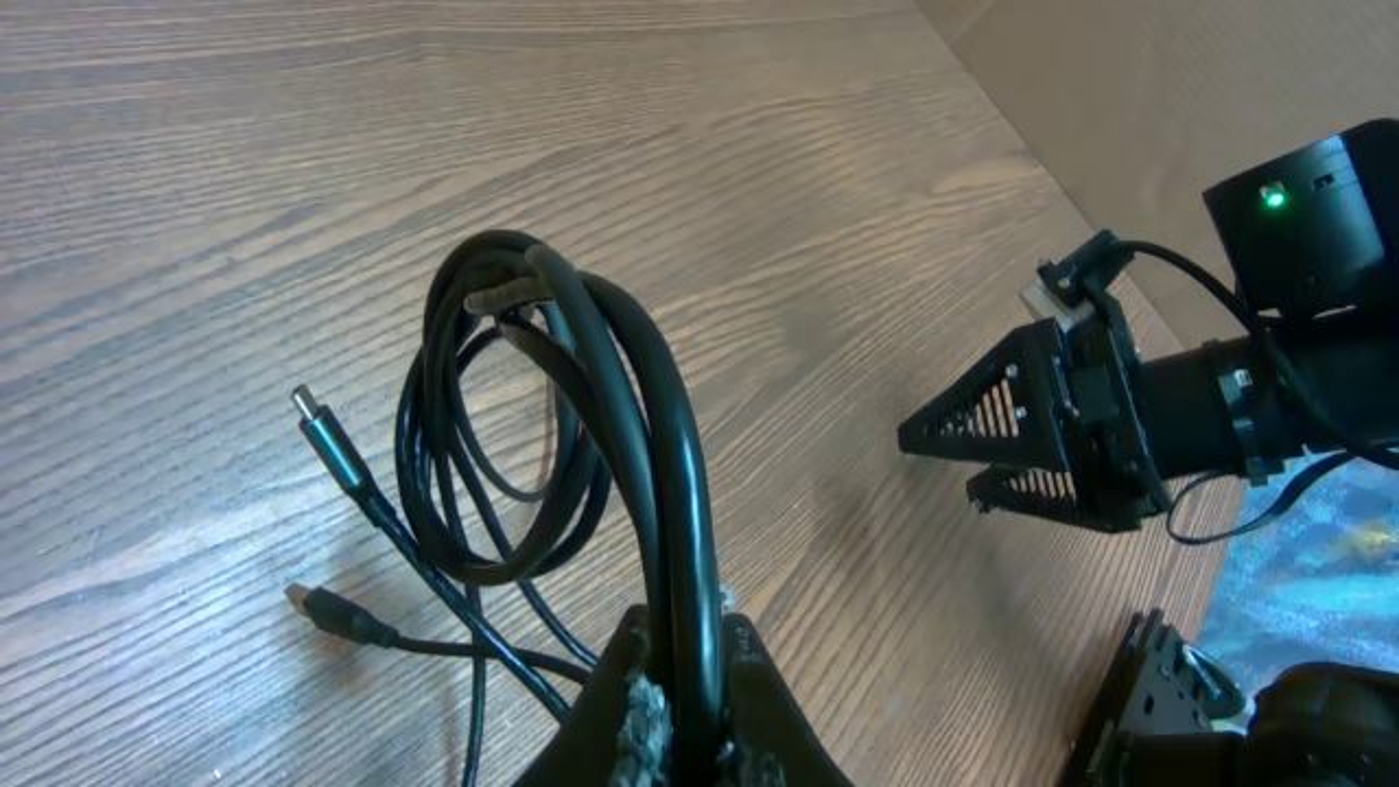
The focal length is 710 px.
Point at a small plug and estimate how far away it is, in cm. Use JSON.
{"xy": [342, 619], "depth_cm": 26.9}
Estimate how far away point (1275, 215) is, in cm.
28.8
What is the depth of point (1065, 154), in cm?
80.1
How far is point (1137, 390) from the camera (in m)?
0.322
